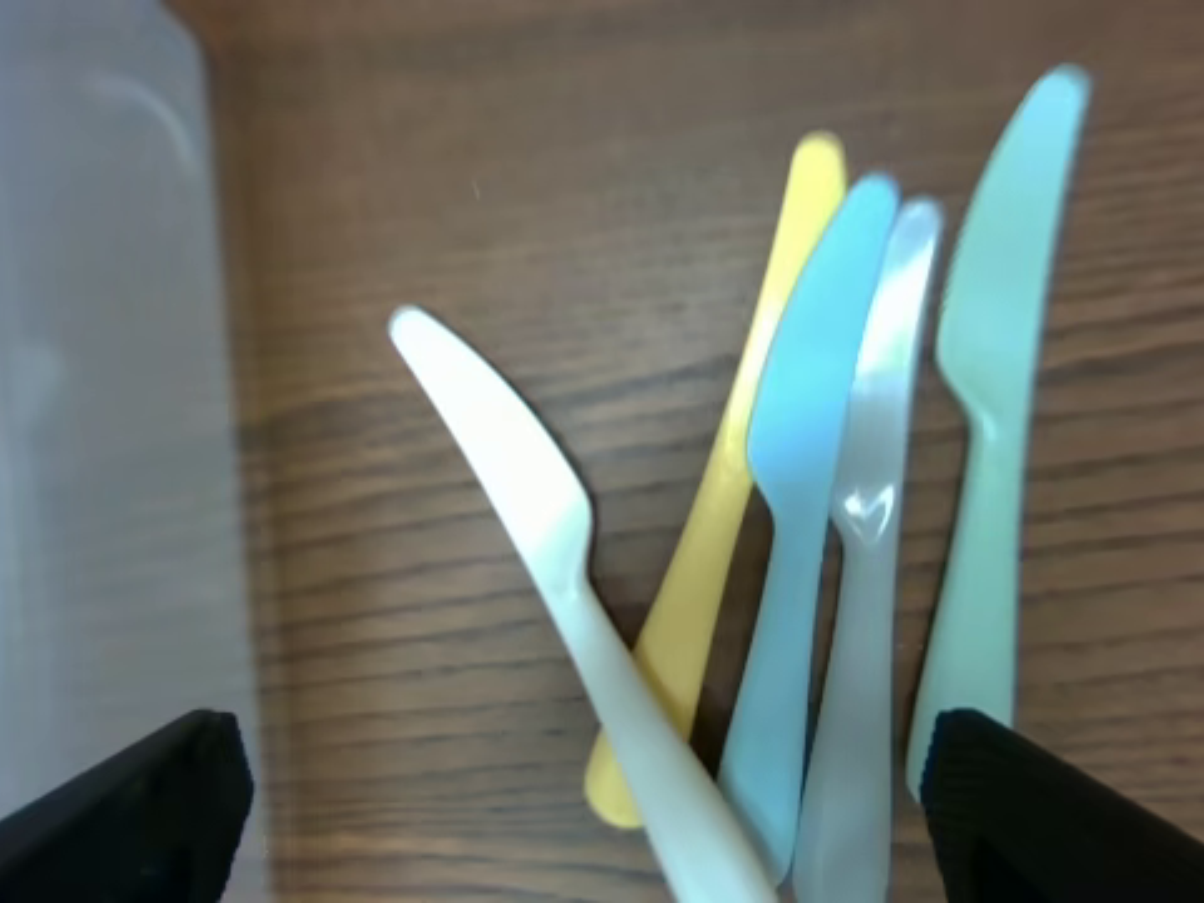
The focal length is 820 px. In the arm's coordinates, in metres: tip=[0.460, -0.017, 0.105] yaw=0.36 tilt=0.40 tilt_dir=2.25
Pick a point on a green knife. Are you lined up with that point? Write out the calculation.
Green knife: at (992, 322)
Going straight down, the gripper lands at: (637, 566)
Gap right in the image ≈ 0.084 m
Gap up in the image ≈ 0.060 m
Image right, in the arm's axes = (cos(yaw), sin(yaw)) = (cos(0.36), sin(0.36)) = (0.936, 0.352)
Image up, in the arm's axes = (-sin(yaw), cos(yaw)) = (-0.352, 0.936)
Move = gap right × image right + gap up × image up = 0.084 × (0.936, 0.352) + 0.060 × (-0.352, 0.936) = (0.058, 0.086) m
Goal = tip + move = (0.460, -0.017) + (0.058, 0.086) = (0.518, 0.069) m
Distance to move = √(0.058² + 0.086²) = 0.104 m
Lined up (within 0.02 m)? 0.104 ≥ 0.02, so no
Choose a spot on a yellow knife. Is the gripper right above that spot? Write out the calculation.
Yellow knife: at (678, 628)
Going straight down, the gripper lands at: (637, 566)
Gap right in the image ≈ 0.011 m
Gap up in the image ≈ -0.015 m
Image right, in the arm's axes = (cos(yaw), sin(yaw)) = (cos(0.36), sin(0.36)) = (0.936, 0.352)
Image up, in the arm's axes = (-sin(yaw), cos(yaw)) = (-0.352, 0.936)
Move = gap right × image right + gap up × image up = 0.011 × (0.936, 0.352) + (-0.015) × (-0.352, 0.936) = (0.016, -0.010) m
Goal = tip + move = (0.460, -0.017) + (0.016, -0.010) = (0.476, -0.027) m
Distance to move = √(0.016² + (-0.010)²) = 0.019 m
Lined up (within 0.02 m)? 0.019 < 0.02, so yes
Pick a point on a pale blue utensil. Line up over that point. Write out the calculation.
Pale blue utensil: at (796, 425)
Going straight down, the gripper lands at: (637, 566)
Gap right in the image ≈ 0.038 m
Gap up in the image ≈ 0.036 m
Image right, in the arm's axes = (cos(yaw), sin(yaw)) = (cos(0.36), sin(0.36)) = (0.936, 0.352)
Image up, in the arm's axes = (-sin(yaw), cos(yaw)) = (-0.352, 0.936)
Move = gap right × image right + gap up × image up = 0.038 × (0.936, 0.352) + 0.036 × (-0.352, 0.936) = (0.023, 0.047) m
Goal = tip + move = (0.460, -0.017) + (0.023, 0.047) = (0.483, 0.030) m
Distance to move = √(0.023² + 0.047²) = 0.052 m
Lined up to begin with (within 0.02 m)? 0.052 ≥ 0.02, so no
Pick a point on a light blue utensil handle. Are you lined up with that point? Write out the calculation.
Light blue utensil handle: at (763, 761)
Going straight down, the gripper lands at: (637, 566)
Gap right in the image ≈ 0.032 m
Gap up in the image ≈ -0.046 m
Image right, in the arm's axes = (cos(yaw), sin(yaw)) = (cos(0.36), sin(0.36)) = (0.936, 0.352)
Image up, in the arm's axes = (-sin(yaw), cos(yaw)) = (-0.352, 0.936)
Move = gap right × image right + gap up × image up = 0.032 × (0.936, 0.352) + (-0.046) × (-0.352, 0.936) = (0.046, -0.032) m
Goal = tip + move = (0.460, -0.017) + (0.046, -0.032) = (0.506, -0.049) m
Distance to move = √(0.046² + (-0.032)²) = 0.056 m
Lined up (within 0.02 m)? 0.056 ≥ 0.02, so no
